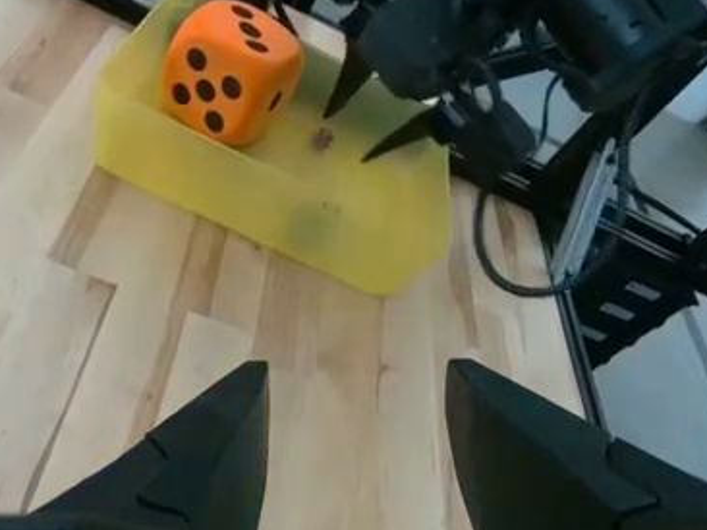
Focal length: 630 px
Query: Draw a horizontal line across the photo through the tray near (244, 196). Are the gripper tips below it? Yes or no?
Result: Yes.
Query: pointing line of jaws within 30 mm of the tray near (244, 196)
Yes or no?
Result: No.
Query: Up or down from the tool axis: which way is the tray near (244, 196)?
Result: down
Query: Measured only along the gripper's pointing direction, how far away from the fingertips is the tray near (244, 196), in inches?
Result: 12.1
